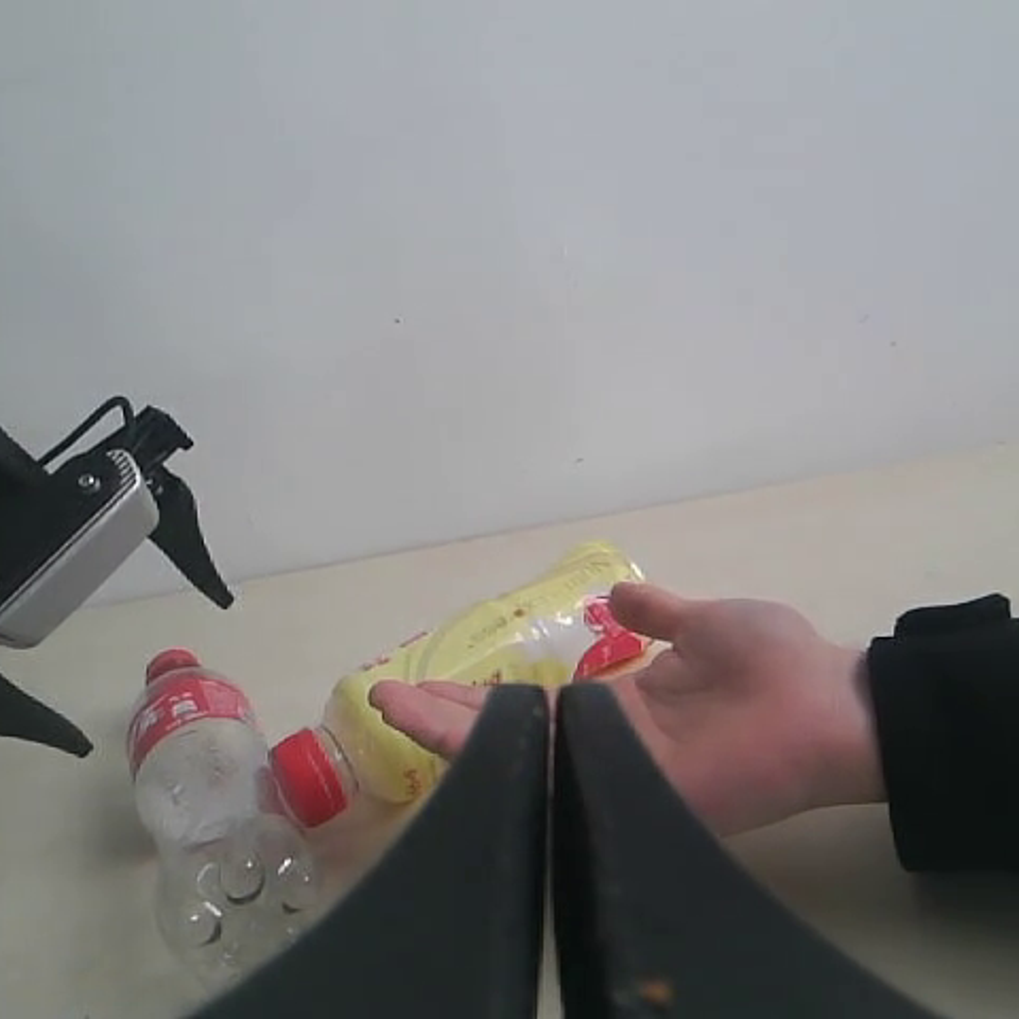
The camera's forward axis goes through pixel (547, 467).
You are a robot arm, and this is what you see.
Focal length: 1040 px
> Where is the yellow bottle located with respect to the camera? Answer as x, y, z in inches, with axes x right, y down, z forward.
(0.0, 3.0, 18.6)
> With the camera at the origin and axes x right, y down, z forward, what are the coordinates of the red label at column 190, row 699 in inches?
(-6.4, 4.1, 18.8)
